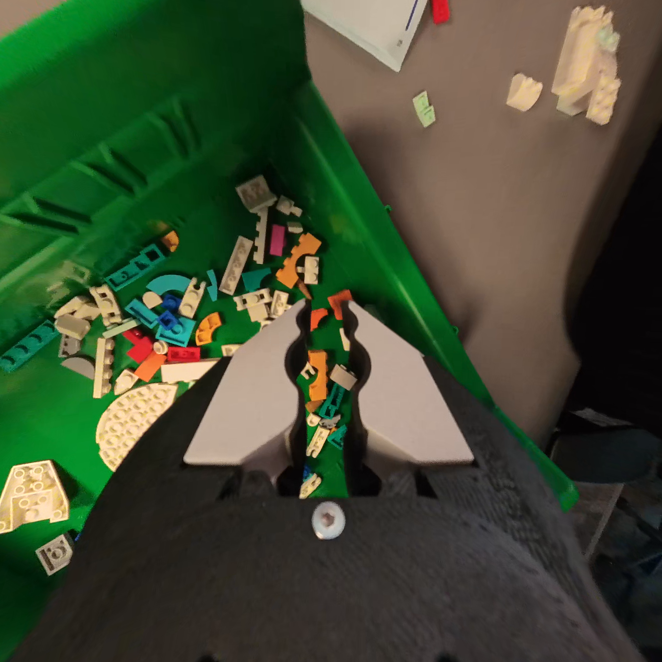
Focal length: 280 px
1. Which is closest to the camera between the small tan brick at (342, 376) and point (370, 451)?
Point (370, 451).
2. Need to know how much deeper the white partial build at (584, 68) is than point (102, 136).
0.105 m.
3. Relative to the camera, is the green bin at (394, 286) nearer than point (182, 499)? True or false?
False.
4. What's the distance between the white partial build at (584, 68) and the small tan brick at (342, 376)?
0.251 m.
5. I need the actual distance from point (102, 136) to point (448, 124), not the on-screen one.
0.189 m.
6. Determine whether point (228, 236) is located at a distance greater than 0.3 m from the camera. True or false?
False.
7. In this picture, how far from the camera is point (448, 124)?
0.177 m.
